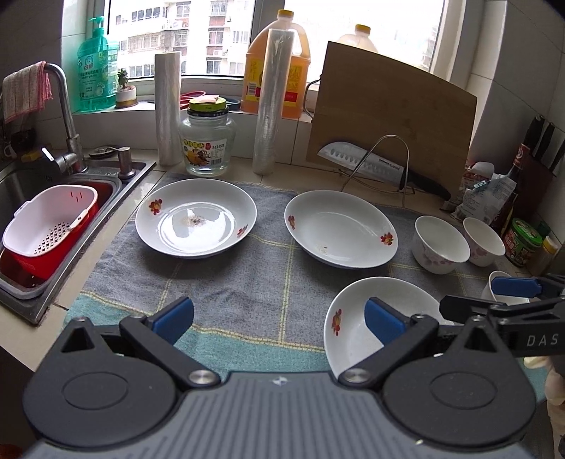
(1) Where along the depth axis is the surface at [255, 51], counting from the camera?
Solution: Depth: 0.432 m.
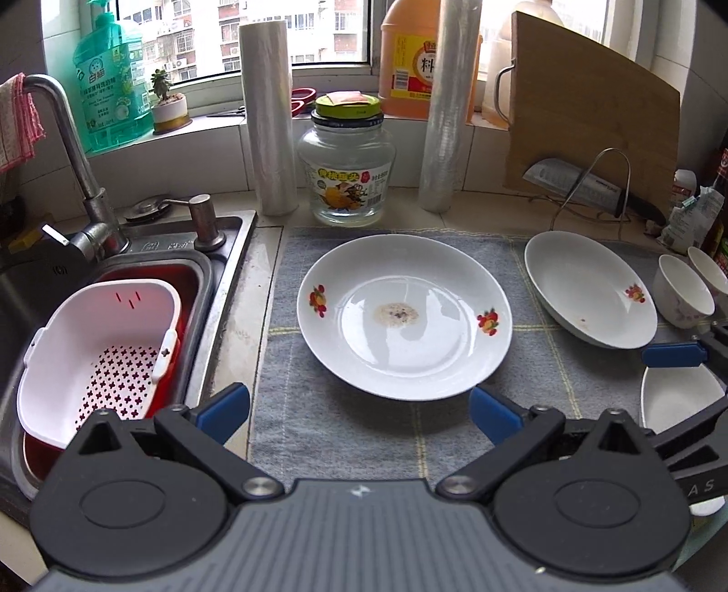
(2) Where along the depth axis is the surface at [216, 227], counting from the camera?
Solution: Depth: 0.371 m.
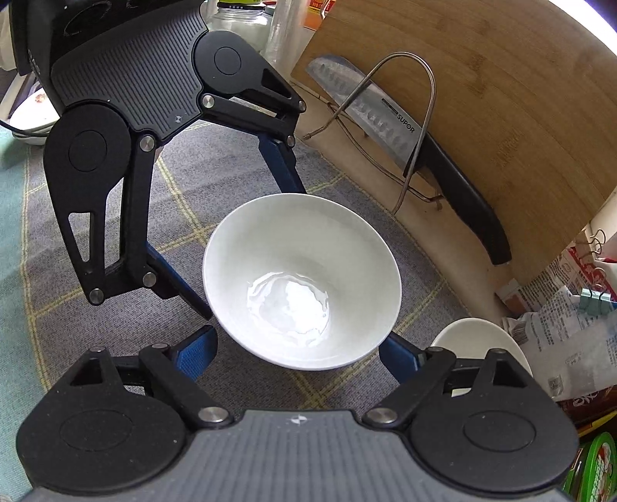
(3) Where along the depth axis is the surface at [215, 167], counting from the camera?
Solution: Depth: 0.251 m.
